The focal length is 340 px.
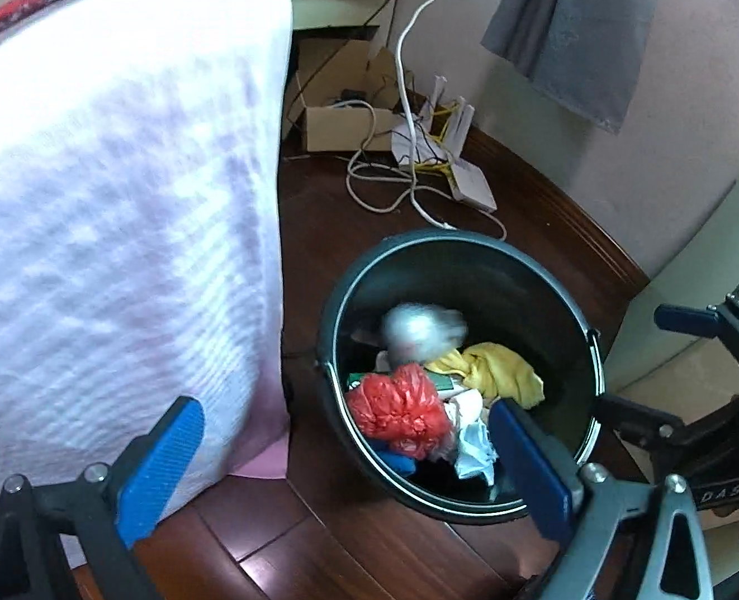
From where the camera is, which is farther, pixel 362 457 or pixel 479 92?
pixel 479 92

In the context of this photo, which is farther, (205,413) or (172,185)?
(205,413)

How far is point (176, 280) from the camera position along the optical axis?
0.309ft

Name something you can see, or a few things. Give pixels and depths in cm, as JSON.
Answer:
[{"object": "bin", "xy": [465, 257], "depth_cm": 31.7}]

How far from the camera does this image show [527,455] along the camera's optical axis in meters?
0.082

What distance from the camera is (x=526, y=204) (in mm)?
769

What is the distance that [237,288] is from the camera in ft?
0.416

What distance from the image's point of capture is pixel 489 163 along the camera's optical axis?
0.802m

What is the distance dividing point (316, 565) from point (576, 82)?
2.635ft

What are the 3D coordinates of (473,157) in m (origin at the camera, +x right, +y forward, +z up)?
(0.279, 0.821, 0.375)

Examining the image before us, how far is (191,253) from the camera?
0.092 metres

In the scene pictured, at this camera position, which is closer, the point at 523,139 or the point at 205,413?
the point at 205,413

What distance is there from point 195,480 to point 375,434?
0.604ft

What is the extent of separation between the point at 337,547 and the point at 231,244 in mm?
404

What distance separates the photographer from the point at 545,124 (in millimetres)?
654

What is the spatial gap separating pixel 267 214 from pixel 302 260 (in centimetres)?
46.0

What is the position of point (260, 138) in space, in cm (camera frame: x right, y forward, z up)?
(-3.0, 8.6, 4.6)

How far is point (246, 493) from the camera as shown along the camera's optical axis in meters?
0.359
